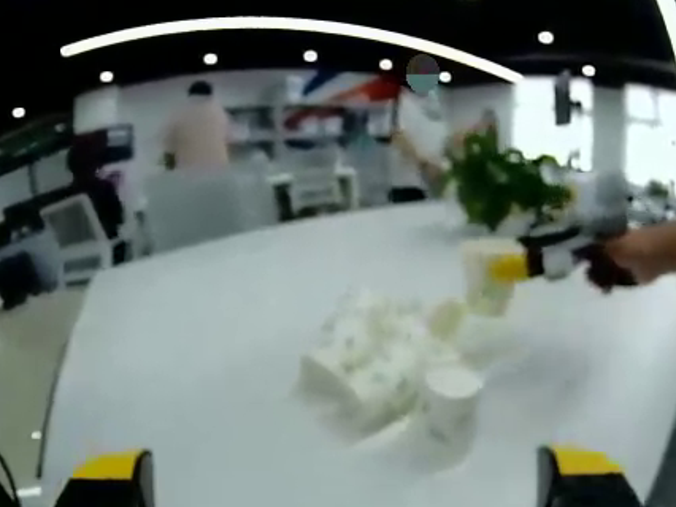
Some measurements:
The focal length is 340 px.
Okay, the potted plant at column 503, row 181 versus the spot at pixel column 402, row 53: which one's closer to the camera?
the potted plant at column 503, row 181
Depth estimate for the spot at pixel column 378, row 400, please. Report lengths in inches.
11.9 in
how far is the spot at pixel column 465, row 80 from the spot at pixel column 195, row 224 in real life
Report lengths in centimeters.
664.2 cm
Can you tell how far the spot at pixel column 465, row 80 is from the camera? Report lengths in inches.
231.2 in
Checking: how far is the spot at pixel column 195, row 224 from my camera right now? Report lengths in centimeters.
109.4 cm
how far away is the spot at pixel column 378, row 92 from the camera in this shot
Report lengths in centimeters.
592.2 cm
